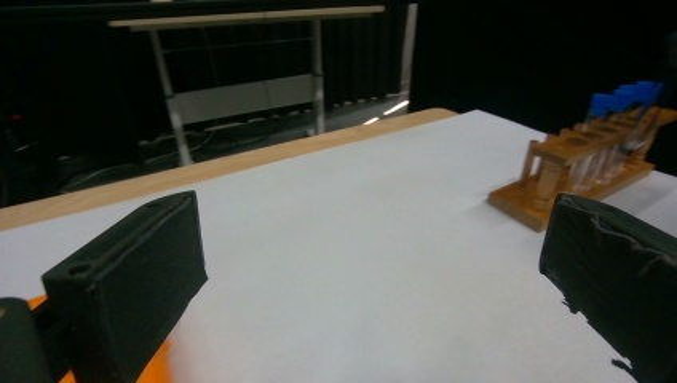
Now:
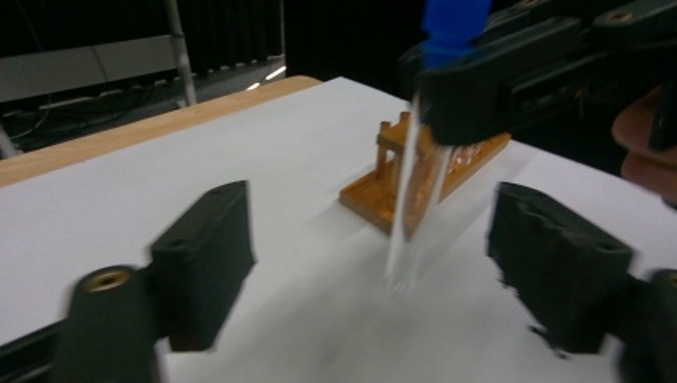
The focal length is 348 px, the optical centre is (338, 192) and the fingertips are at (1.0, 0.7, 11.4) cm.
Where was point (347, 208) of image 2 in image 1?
[494, 207]
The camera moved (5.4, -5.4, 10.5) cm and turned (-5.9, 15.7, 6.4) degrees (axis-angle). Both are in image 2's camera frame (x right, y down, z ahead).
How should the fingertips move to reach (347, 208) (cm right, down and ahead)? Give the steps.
Same point in image 1: (494, 207)
Lens distortion: small
Without the rotation = (494, 207) rotated by (5.9, -15.7, -6.4) degrees = (389, 160)
Shift in y = 160 - 208 = -48 px
Pixels from centre = 160 - 192 = -32 px
Depth = (focal length * move down - pixels from centre * move ahead) / shift = (348 * (-5.4) - (-32) * 10.5) / (-48) = (-1879.2 - (-336)) / (-48) = -1543.2 / (-48) = 32.1 cm
Right of the camera = (x - centre x) * depth / focal length = (347 - 338) * 32.1 / 348 = 0.8 cm
Down from the camera = (y - centre y) * depth / focal length = (208 - 192) * 32.1 / 348 = 1.5 cm
Offset = (right, down, depth) - fingertips = (0.8, 1.5, 32.1) - (1.0, 0.7, 11.4) = (-0.2, 0.8, 20.7) cm
Between the fingers? no
